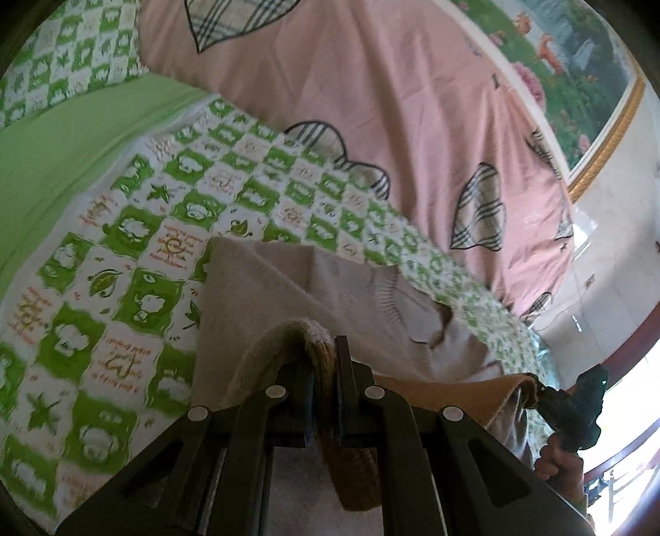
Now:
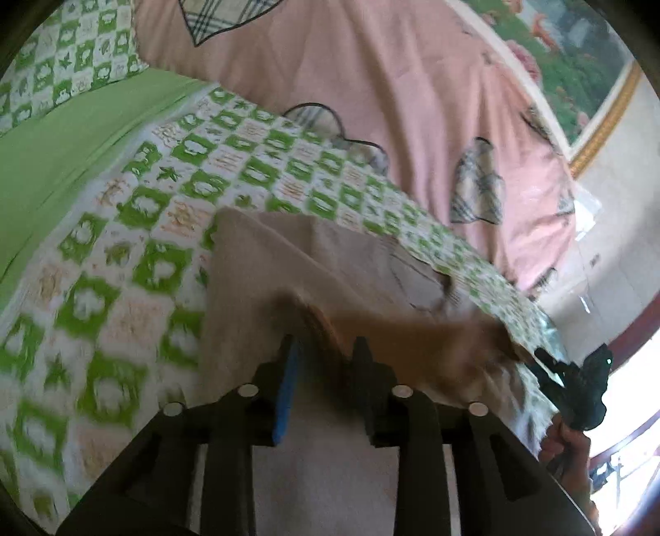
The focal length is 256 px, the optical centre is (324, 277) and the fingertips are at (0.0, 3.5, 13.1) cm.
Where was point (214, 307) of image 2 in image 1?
[206, 346]
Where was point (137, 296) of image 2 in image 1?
[122, 332]
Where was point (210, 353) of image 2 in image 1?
[202, 395]
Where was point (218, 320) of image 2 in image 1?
[210, 360]
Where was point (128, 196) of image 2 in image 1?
[115, 217]
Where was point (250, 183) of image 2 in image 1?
[247, 207]
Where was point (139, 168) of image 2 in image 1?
[128, 185]
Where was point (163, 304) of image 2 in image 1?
[151, 343]
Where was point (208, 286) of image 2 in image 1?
[200, 324]
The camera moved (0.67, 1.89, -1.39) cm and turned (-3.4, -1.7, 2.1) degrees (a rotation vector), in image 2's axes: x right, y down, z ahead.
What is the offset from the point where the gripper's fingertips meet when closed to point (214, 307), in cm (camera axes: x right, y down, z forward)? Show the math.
In image 1: (206, 346)
Lens distortion: too large to triangulate
Depth ≈ 16.2 cm
Right of the camera ≈ -7.5 cm
Down from the camera ≈ 2.1 cm
Offset = (right, down, depth) - fingertips = (-7.5, 2.1, 16.2) - (0.0, 3.5, 13.1) = (-7.5, -1.4, 3.1) cm
If I closed now, would that point be between the fingertips? no
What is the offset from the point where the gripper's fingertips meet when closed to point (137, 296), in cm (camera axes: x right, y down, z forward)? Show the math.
In image 1: (122, 332)
Lens distortion: too large to triangulate
Depth ≈ 13.8 cm
Right of the camera ≈ -12.7 cm
Down from the camera ≈ 1.3 cm
Offset = (right, down, depth) - fingertips = (-12.7, 1.3, 13.8) - (0.0, 3.5, 13.1) = (-12.7, -2.2, 0.7) cm
If I closed now, would that point be between the fingertips? no
